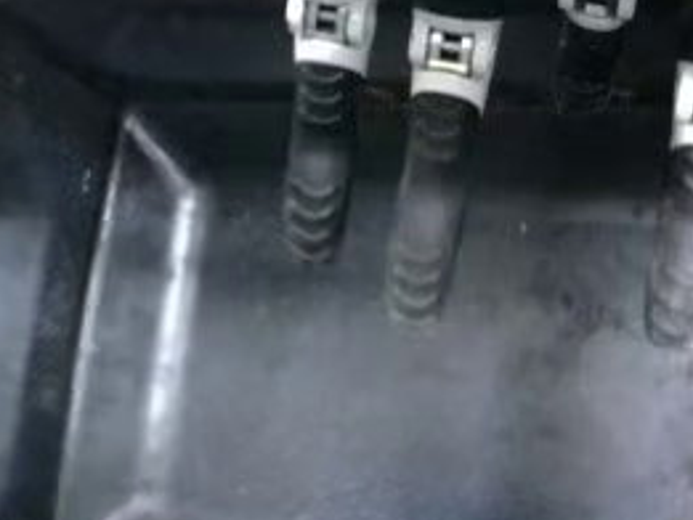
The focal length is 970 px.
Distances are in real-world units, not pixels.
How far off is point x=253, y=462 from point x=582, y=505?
12.8 cm
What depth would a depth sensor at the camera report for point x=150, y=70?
35.1 cm
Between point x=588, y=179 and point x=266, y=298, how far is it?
13.6 cm
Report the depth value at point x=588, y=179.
34.6 cm
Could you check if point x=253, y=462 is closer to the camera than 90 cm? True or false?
true
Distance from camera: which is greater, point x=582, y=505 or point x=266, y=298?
point x=266, y=298
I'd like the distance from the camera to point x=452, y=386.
35.9 cm
